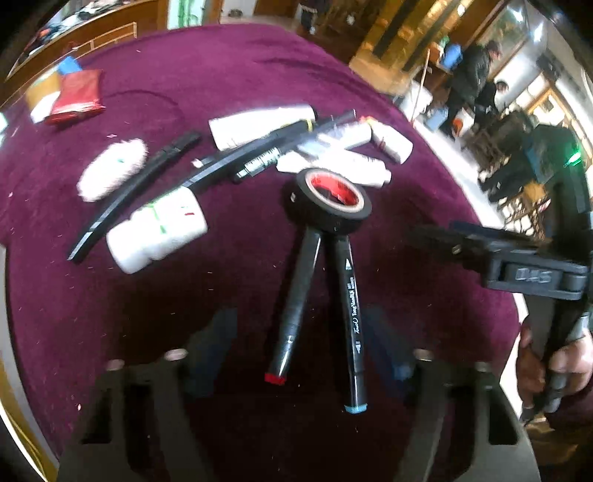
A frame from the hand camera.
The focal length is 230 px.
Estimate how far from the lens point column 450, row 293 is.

approximately 0.201 meters

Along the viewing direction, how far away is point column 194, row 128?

approximately 0.184 meters

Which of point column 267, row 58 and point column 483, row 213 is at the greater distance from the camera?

point column 483, row 213

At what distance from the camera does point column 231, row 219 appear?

approximately 0.162 meters

